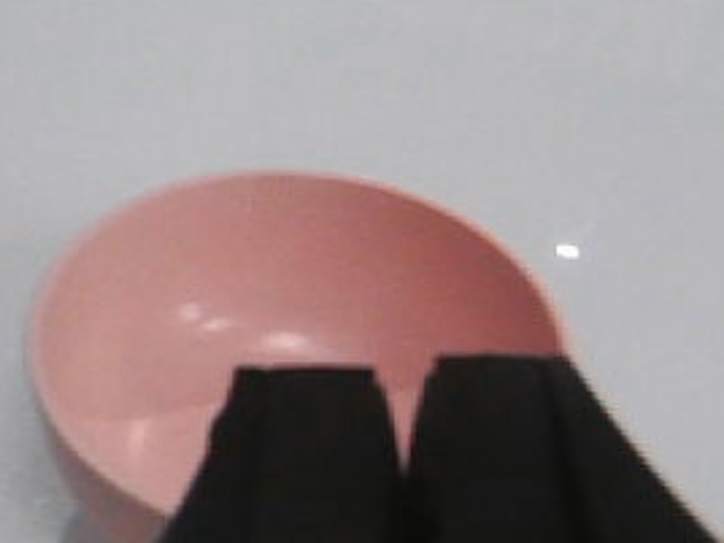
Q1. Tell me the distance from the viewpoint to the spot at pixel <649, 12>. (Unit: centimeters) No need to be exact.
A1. 64 cm, roughly.

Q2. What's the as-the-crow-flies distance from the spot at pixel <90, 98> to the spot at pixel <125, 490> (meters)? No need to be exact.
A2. roughly 0.25 m

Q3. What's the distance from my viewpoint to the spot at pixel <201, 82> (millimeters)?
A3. Estimated at 533 mm.

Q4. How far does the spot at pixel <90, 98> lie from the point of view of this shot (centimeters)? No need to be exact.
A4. About 51 cm.

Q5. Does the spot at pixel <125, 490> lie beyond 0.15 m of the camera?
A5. Yes

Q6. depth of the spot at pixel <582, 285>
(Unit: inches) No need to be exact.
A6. Approximately 18 in.

